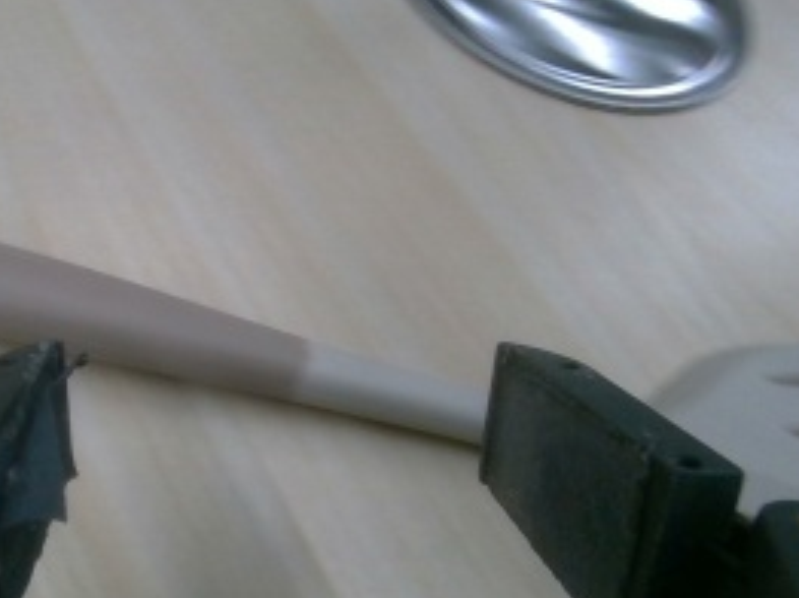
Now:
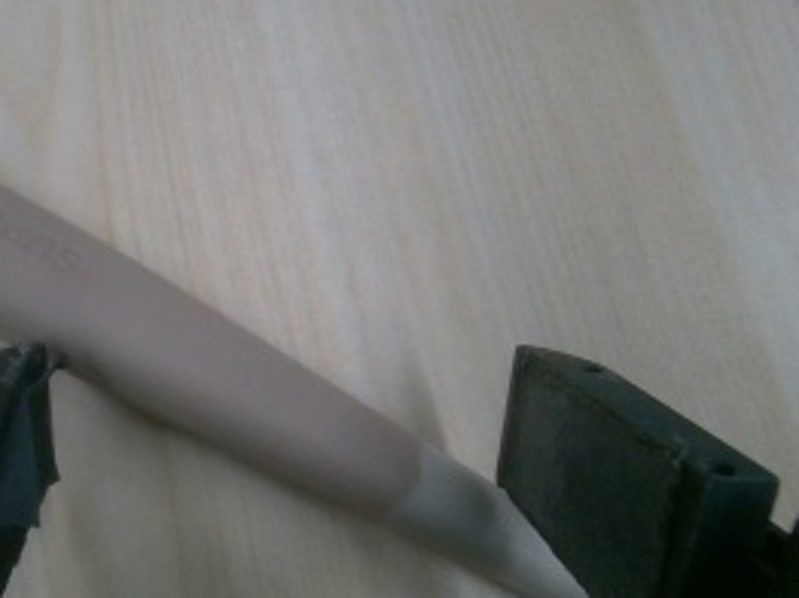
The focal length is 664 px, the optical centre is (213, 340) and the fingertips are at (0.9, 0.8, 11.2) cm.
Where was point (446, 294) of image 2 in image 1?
[297, 258]
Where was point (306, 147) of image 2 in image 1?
[175, 187]
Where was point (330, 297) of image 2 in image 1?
[221, 274]
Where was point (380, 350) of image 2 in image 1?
[262, 300]
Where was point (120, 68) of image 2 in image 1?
[30, 157]
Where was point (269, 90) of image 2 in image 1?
[140, 154]
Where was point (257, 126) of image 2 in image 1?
[137, 178]
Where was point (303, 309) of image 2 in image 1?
[202, 285]
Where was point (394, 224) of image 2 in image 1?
[249, 221]
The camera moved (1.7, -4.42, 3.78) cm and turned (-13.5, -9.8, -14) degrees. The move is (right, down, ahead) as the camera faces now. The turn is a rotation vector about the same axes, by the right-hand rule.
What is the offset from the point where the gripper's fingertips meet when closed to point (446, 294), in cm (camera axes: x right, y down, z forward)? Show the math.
Match in image 1: (297, 258)
Lens distortion: small
Without the rotation = (297, 258) rotated by (13.5, 9.8, 14) degrees = (464, 126)
Parallax in y = 126 - 294 = -168 px
Pixels from centre = 126 - 340 = -214 px
Depth = (focal length · move down - pixels from centre · move ahead) / parallax = (664 · (-4.42) - (-214) · 3.78) / (-168) = (-2934.88 - (-808.92)) / (-168) = -2125.96 / (-168) = 12.7 cm
Right of the camera = (x - centre x) · depth / focal length = (446 - 213) · 12.7 / 664 = 4.5 cm
Down from the camera = (y - centre y) · depth / focal length = (294 - 340) · 12.7 / 664 = -0.9 cm
Offset = (right, down, depth) - fingertips = (4.5, -0.9, 12.7) - (0.9, 0.8, 11.2) = (3.6, -1.7, 1.5) cm
Would the fingertips close on that exact spot? no
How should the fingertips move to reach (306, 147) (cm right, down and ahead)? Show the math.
Match in image 1: (175, 187)
Lens distortion: small
Without the rotation = (175, 187) rotated by (13.5, 9.8, 14) degrees = (353, 17)
Parallax in y = 17 - 147 = -130 px
Pixels from centre = 17 - 340 = -323 px
Depth = (focal length · move down - pixels from centre · move ahead) / parallax = (664 · (-4.42) - (-323) · 3.78) / (-130) = (-2934.88 - (-1220.94)) / (-130) = -1713.94 / (-130) = 13.2 cm
Right of the camera = (x - centre x) · depth / focal length = (306 - 213) · 13.2 / 664 = 1.8 cm
Down from the camera = (y - centre y) · depth / focal length = (147 - 340) · 13.2 / 664 = -3.8 cm
Offset = (right, down, depth) - fingertips = (1.8, -3.8, 13.2) - (0.9, 0.8, 11.2) = (0.9, -4.6, 2.0) cm
Would the fingertips close on that exact spot? no
